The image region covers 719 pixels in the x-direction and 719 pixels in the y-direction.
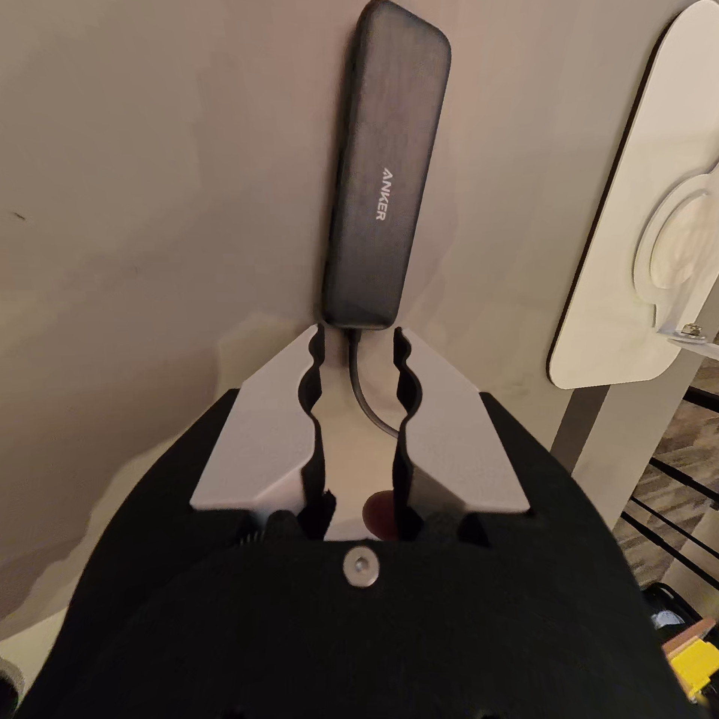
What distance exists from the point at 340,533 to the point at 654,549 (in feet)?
15.36

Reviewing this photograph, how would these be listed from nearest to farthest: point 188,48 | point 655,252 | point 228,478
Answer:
point 228,478 → point 188,48 → point 655,252

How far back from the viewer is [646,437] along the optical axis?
0.33 m

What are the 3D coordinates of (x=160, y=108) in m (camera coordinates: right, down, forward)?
(-0.069, -0.087, 0.105)

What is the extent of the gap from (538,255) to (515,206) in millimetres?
36

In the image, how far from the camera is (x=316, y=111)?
0.12 metres

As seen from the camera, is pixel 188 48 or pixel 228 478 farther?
pixel 188 48

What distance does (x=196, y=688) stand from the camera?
3.8 centimetres

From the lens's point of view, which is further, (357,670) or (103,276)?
(103,276)

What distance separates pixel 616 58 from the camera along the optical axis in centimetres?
15.6

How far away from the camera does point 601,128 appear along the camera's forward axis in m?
0.17

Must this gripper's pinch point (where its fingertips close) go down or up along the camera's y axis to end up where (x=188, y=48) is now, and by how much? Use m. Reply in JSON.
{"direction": "up", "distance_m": 0.090}

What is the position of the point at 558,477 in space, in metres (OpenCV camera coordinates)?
(0.045, 0.027, 0.068)

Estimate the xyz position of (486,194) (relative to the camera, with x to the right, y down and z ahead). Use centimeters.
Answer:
(6.7, -8.7, 15.9)

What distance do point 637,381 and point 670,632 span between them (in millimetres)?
2392

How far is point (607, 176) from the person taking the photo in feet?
0.60

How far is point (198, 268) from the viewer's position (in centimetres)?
12.6

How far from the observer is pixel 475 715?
0.04 metres

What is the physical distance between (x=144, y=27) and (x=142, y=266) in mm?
75

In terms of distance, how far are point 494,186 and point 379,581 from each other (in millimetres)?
181

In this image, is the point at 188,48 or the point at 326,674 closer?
the point at 326,674

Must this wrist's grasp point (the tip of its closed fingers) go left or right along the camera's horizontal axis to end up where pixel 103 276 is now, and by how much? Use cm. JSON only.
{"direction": "left", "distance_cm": 9.9}

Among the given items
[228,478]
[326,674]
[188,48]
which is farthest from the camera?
[188,48]

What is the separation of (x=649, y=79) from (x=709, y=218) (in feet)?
0.37

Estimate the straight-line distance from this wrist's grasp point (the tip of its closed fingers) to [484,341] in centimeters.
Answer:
9.1

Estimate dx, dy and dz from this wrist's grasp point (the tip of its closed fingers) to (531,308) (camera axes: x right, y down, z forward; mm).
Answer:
(114, -19, 47)

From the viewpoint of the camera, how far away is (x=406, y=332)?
126 mm
